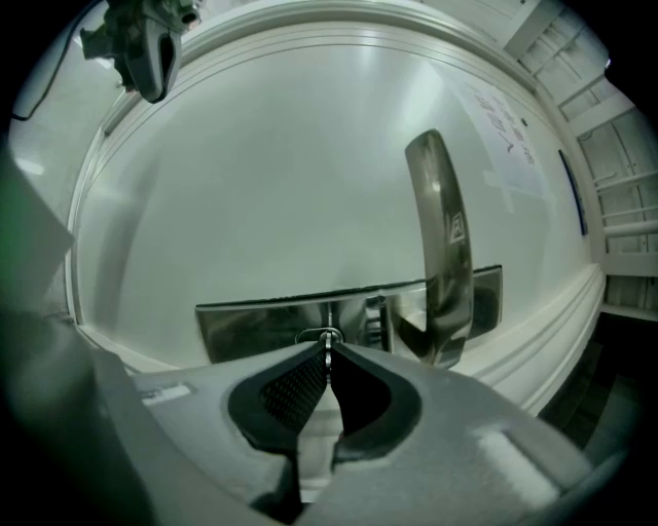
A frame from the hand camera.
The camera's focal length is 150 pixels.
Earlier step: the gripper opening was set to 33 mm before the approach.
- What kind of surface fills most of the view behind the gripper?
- It is a smooth, pale door or panel with a raised frame around it.
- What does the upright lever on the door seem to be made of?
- It seems to be made of shiny metal.
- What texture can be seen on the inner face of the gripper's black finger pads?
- A fine grid of small bumps
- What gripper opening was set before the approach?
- 33 mm
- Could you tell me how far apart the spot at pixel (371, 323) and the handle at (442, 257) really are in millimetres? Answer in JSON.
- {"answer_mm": 75}
